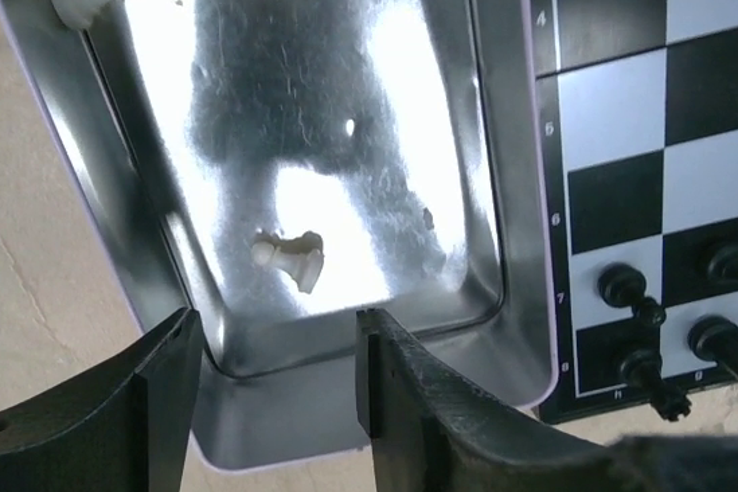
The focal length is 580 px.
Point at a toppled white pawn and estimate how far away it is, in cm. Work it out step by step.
Location: (301, 265)
Edge pixels: (255, 262), (320, 272)
Apparent size = sqrt((320 - 255)^2 + (272 - 262)^2) = 66 px
Real size: about 2.3 cm
Depth = focal length * real size / apparent size = 580 * 2.3 / 66 = 20.2 cm
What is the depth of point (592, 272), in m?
0.201
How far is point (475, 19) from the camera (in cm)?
17.4
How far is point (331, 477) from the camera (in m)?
0.257
